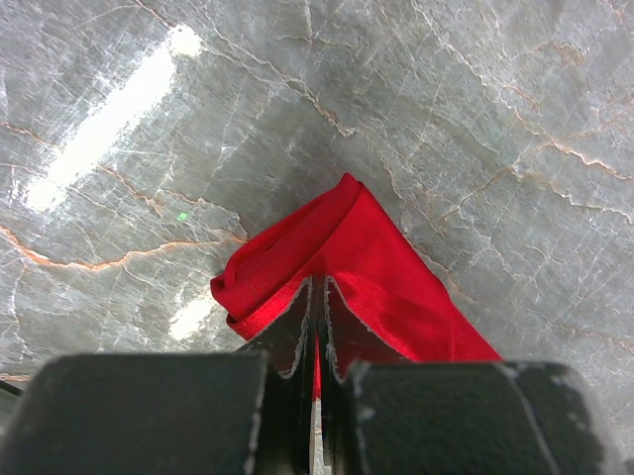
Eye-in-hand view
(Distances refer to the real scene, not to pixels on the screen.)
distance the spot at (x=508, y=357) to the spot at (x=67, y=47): 10.8 inches
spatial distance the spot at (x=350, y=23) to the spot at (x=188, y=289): 5.2 inches
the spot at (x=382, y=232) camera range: 7.0 inches
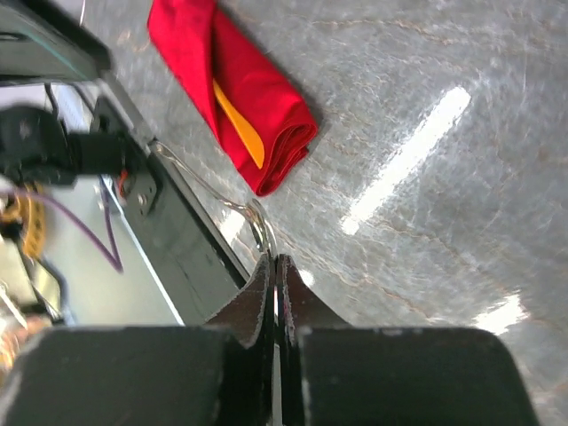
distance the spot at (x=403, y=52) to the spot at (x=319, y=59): 2.6 inches
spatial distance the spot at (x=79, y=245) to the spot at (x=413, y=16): 25.4 inches
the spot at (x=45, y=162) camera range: 14.6 inches
